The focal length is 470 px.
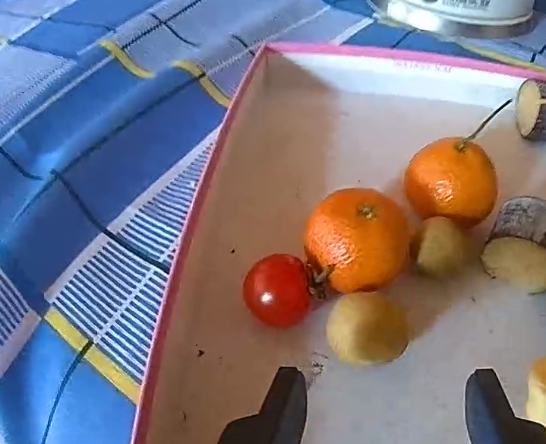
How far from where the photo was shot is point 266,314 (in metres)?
0.161

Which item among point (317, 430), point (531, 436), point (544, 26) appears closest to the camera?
point (531, 436)

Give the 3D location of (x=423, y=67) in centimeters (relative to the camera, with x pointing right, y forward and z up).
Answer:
(8.2, 24.8, 9.0)

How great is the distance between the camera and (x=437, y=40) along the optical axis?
1.040 ft

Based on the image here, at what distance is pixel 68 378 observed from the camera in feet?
0.545

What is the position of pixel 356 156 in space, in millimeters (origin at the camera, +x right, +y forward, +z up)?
(41, 230, 33)

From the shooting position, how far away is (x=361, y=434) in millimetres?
141

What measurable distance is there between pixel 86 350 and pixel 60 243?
0.056 metres

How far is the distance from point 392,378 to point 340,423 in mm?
25

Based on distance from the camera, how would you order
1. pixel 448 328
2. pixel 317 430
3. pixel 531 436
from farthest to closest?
1. pixel 448 328
2. pixel 317 430
3. pixel 531 436

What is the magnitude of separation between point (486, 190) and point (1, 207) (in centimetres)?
24.8

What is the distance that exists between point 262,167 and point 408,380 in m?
0.123

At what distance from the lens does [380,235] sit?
0.517ft

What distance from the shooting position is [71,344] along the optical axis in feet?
0.574

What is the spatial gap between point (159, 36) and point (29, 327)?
0.229 metres

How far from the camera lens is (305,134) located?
244 millimetres

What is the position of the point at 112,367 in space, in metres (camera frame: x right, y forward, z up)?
(-0.064, 0.166, -0.053)

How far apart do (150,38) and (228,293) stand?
229 mm

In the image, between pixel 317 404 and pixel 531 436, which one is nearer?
pixel 531 436

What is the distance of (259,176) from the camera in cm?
22.4

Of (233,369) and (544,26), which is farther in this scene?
(544,26)

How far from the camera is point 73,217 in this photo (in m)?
0.209

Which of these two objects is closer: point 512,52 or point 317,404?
point 317,404
